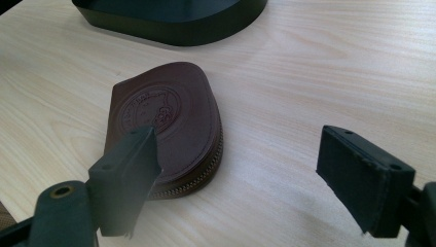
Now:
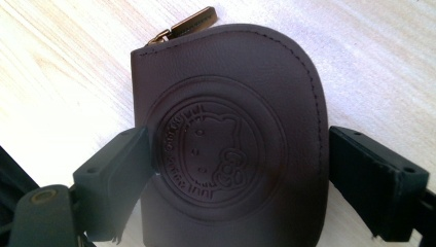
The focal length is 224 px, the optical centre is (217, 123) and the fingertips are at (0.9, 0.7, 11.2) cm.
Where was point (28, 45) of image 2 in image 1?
[48, 117]
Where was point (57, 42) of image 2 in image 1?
[68, 111]
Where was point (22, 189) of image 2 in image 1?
out of view
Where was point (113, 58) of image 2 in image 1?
[101, 108]
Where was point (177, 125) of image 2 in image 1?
[132, 105]
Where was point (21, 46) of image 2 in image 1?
[43, 118]
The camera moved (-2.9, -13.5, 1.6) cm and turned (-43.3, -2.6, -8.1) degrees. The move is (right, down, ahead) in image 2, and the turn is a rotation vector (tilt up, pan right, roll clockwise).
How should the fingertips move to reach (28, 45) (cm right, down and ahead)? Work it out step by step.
Same point in image 1: (48, 117)
Lens distortion: small
Without the rotation = (48, 117) rotated by (43.3, 2.6, 8.1) degrees = (9, -135)
Shift in y = -135 - 45 = -180 px
Pixels from centre = -135 - 123 = -258 px
Depth = (focal length × move down - pixels from centre × move ahead) / shift = (224 × (-13.5) - (-258) × 1.6) / (-180) = (-3024 - (-412.8)) / (-180) = -2611.2 / (-180) = 14.5 cm
Right of the camera ≈ -12.4 cm
Down from the camera ≈ -5.1 cm
From the fingertips = (right, down, depth) - fingertips = (-12.4, -5.1, 14.5) - (0.9, 0.7, 11.2) = (-13.3, -5.8, 3.3) cm
Would the fingertips close on that exact spot? no
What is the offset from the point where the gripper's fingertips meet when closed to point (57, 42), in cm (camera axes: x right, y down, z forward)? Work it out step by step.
Same point in image 1: (68, 111)
Lens distortion: small
Without the rotation = (68, 111) rotated by (43.3, 2.6, 8.1) degrees = (33, -144)
Shift in y = -144 - 42 = -186 px
Pixels from centre = -144 - 123 = -267 px
Depth = (focal length × move down - pixels from centre × move ahead) / shift = (224 × (-13.5) - (-267) × 1.6) / (-186) = (-3024 - (-427.2)) / (-186) = -2596.8 / (-186) = 14.0 cm
Right of the camera ≈ -10.2 cm
Down from the camera ≈ -5.0 cm
From the fingertips = (right, down, depth) - fingertips = (-10.2, -5.0, 14.0) - (0.9, 0.7, 11.2) = (-11.1, -5.7, 2.8) cm
Would the fingertips close on that exact spot? no
